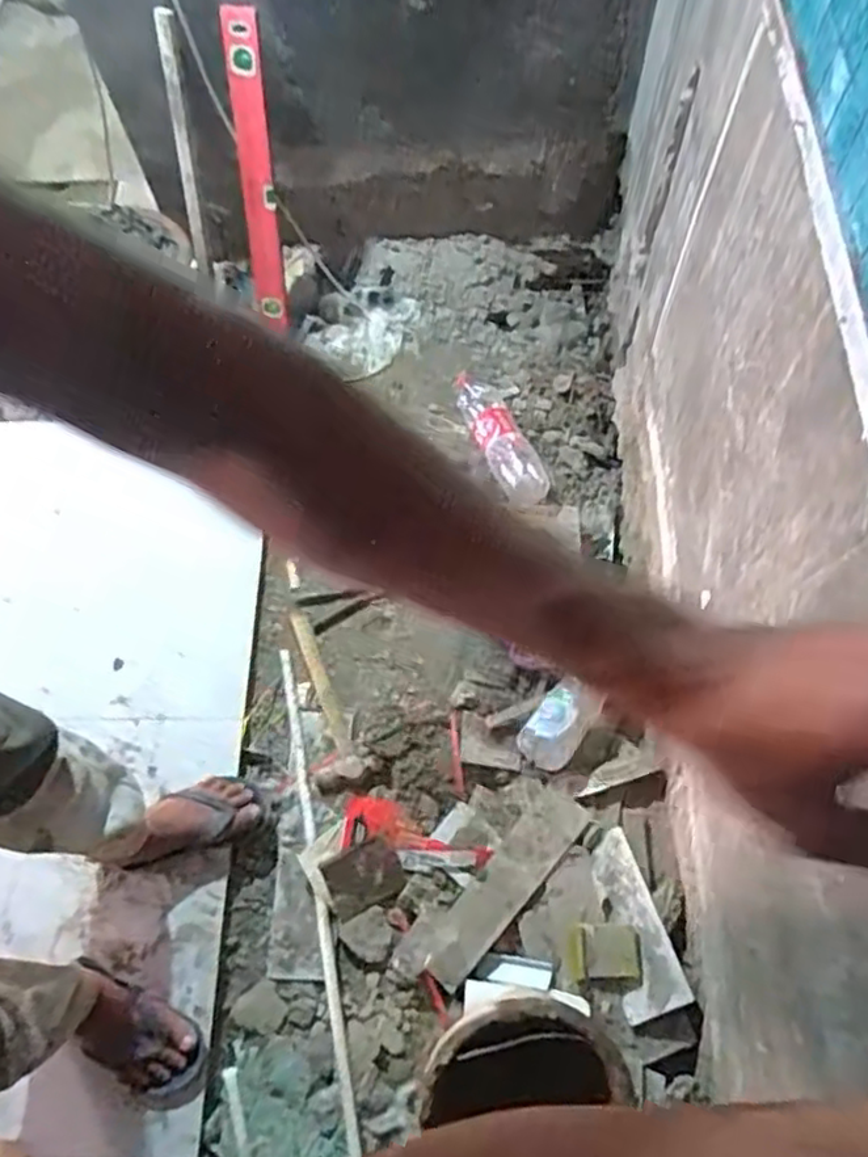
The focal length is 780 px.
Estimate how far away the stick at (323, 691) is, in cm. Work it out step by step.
Edge pixels: (295, 608), (346, 753)
True size ≈ 26.3 cm
Size in pixels = √((346 - 295)² + (753 - 608)²) = 154 px
Distance from the camera = focal length × true size / size in pixels = 780 × 26.3 / 154 = 133.2 cm
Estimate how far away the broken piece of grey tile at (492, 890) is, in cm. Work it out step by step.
Edge pixels: (567, 793), (412, 982)
True size ≈ 38.1 cm
Size in pixels = √((567 - 412)² + (982 - 793)²) = 244 px
Distance from the camera = focal length × true size / size in pixels = 780 × 38.1 / 244 = 121.8 cm
